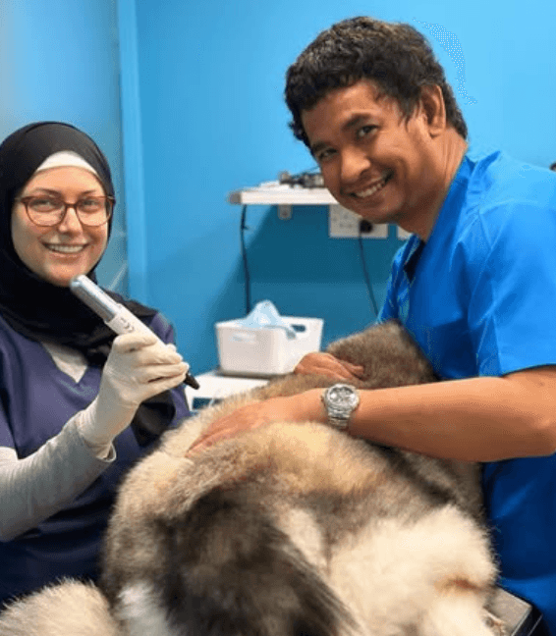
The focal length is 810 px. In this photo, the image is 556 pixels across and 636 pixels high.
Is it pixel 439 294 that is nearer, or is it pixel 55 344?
pixel 439 294

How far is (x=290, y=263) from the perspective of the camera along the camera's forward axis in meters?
3.01

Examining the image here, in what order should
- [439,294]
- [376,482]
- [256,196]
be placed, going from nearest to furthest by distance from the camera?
[376,482], [439,294], [256,196]

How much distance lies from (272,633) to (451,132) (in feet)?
2.52

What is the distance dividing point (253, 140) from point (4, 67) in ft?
3.12

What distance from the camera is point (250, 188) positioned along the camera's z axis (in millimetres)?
2864

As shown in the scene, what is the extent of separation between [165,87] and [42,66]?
603 mm

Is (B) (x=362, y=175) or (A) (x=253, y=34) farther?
(A) (x=253, y=34)

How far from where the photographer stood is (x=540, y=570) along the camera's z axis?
1.16 meters

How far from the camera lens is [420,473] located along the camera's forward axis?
104cm

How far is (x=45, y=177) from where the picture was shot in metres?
1.34

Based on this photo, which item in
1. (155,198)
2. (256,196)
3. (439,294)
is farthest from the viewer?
(155,198)

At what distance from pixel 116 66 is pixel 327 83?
2.15 meters

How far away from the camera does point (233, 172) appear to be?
9.94 ft

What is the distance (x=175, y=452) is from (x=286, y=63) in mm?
2147

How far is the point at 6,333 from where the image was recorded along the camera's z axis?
4.28ft

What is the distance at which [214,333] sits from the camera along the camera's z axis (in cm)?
316

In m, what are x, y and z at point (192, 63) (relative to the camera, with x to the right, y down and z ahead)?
(-0.32, -0.95, 3.01)

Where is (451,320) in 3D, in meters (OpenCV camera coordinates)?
(0.24, 0.00, 1.13)

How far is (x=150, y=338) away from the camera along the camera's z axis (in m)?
1.11

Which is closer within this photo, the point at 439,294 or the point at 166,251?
the point at 439,294

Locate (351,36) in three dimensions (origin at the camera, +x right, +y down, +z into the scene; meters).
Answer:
(0.10, -0.39, 1.13)

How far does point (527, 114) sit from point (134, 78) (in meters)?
1.44
